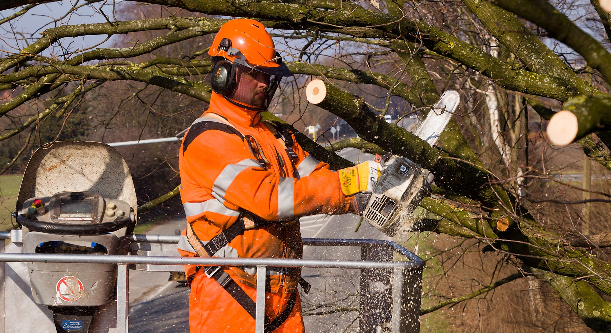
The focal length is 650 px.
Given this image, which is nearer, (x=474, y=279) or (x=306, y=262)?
(x=306, y=262)

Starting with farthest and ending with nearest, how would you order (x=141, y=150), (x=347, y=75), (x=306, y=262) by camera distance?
(x=141, y=150) → (x=347, y=75) → (x=306, y=262)

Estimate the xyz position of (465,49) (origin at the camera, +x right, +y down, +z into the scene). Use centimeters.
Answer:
(90, -66, 361)

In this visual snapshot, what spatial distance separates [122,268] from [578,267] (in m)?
2.51

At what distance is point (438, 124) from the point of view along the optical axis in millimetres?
3264

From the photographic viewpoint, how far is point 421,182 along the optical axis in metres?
2.90

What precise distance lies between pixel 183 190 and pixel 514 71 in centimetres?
189

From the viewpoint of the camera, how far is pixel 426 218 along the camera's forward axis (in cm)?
393

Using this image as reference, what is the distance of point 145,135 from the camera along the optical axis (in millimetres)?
19365

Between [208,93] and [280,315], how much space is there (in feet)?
5.91

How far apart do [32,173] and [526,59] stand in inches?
116

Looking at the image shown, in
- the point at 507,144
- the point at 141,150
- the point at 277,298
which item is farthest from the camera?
the point at 141,150

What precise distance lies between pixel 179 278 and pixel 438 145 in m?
1.79

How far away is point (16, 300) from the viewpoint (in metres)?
3.30

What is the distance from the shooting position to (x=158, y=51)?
19417 millimetres

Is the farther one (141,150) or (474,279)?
(141,150)

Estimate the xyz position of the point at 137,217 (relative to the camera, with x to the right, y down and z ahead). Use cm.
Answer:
(-92, 28, 369)

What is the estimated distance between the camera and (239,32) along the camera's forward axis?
3.24 metres

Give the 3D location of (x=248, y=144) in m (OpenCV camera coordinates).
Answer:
(-0.26, -0.10, 3.05)

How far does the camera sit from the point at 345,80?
5105 millimetres

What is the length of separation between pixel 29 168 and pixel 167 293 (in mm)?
7559

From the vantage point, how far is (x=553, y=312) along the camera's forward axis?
28.4 ft

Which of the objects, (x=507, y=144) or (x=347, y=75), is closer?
(x=347, y=75)
